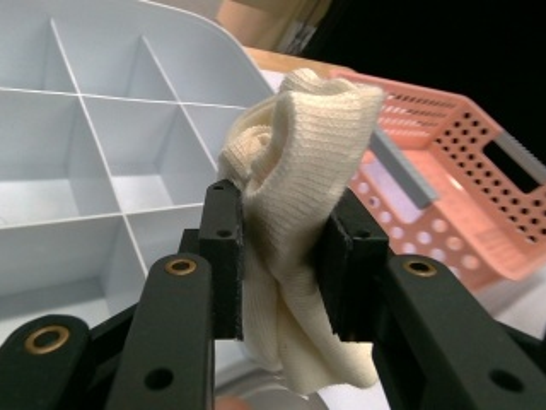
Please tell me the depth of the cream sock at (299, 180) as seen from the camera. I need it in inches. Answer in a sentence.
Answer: The z-distance from the camera to the cream sock at (299, 180) is 3.2 inches.
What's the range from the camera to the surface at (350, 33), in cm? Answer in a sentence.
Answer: The surface at (350, 33) appears at a camera distance of 137.4 centimetres.
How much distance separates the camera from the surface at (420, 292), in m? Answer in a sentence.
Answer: The surface at (420, 292) appears at a camera distance of 0.064 metres.
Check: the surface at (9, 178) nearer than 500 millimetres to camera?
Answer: yep
